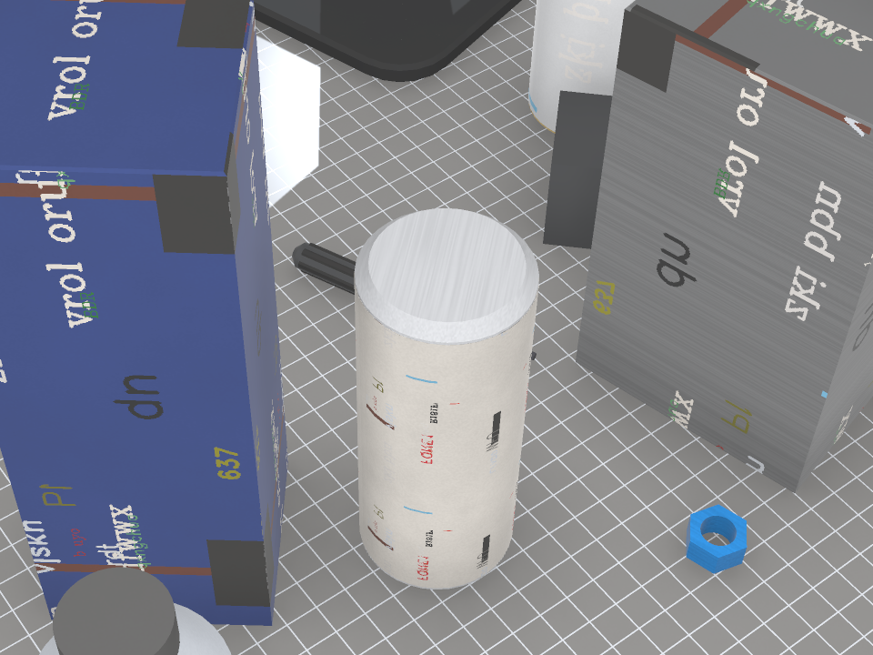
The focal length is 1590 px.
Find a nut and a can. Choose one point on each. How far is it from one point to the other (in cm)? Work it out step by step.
Nut: at (723, 527), depth ≈ 55.2 cm
Can: at (441, 392), depth ≈ 45.5 cm
Gap in the image plane ≈ 11.0 cm
Depth gap = 55.2 - 45.5 = 9.7 cm
Total distance = √(gap in the image plane² + depth gap²) = √(11.0² + 9.7²) = 14.7 cm
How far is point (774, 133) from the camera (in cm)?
47.2
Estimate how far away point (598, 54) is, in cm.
64.7
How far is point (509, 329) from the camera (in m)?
0.44
